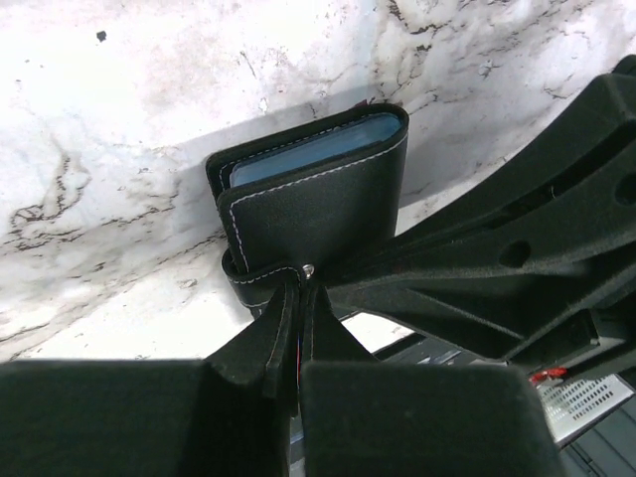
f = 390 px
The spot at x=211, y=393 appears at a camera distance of 3.8 cm.
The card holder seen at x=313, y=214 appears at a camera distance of 13.7 cm.
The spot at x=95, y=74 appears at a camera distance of 9.8 cm.
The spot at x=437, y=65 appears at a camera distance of 14.9 cm.
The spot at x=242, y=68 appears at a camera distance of 11.5 cm.
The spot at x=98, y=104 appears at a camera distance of 10.3 cm.
